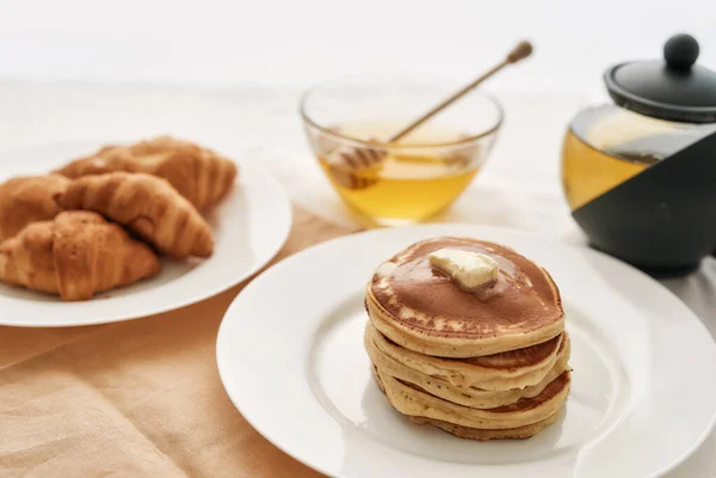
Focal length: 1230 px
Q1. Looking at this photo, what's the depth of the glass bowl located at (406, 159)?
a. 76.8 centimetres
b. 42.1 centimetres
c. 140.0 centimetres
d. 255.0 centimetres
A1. a

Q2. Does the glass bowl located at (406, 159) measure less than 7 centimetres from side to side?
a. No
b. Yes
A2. a

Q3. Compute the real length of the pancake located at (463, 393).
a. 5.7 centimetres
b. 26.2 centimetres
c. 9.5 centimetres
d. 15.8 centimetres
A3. c

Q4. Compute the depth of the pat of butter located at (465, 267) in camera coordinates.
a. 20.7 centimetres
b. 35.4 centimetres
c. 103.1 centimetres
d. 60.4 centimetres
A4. d

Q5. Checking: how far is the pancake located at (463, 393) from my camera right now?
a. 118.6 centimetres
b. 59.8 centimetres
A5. b

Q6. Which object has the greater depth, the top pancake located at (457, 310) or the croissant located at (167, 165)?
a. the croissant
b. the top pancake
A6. a

